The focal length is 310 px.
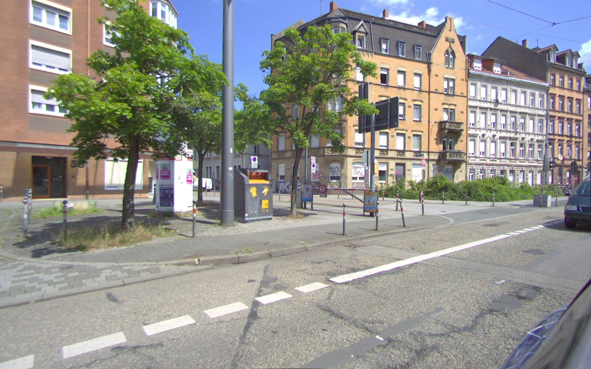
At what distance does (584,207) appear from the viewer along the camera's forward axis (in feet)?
32.7

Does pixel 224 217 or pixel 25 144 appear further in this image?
pixel 25 144

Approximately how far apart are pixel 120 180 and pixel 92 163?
2.14 meters

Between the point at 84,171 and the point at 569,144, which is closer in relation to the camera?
the point at 84,171

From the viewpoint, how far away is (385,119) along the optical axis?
13.3 meters

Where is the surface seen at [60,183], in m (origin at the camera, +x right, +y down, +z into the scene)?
(-17.09, 0.16, 22.55)

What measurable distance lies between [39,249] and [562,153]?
188ft

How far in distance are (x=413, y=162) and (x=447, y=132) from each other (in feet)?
17.7

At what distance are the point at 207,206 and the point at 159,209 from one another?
4.02 metres

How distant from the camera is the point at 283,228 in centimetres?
950

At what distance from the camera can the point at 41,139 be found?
63.6 ft

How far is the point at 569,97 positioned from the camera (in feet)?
146

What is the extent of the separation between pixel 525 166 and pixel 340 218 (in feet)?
137

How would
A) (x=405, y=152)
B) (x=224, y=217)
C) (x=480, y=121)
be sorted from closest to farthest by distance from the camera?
(x=224, y=217)
(x=405, y=152)
(x=480, y=121)

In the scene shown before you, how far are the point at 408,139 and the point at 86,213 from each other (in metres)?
31.4

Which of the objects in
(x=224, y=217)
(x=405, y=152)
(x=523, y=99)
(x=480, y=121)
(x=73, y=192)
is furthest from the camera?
(x=523, y=99)

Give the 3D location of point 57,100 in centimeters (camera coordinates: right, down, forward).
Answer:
(-468, -155, 611)

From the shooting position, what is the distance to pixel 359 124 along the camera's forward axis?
47.5 feet

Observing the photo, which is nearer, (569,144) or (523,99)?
(523,99)

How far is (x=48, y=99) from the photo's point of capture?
6.00 m

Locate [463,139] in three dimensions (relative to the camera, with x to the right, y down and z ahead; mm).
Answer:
(20880, -4852, 37217)

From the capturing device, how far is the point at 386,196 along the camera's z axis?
91.5 ft

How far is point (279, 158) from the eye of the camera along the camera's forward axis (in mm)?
37212
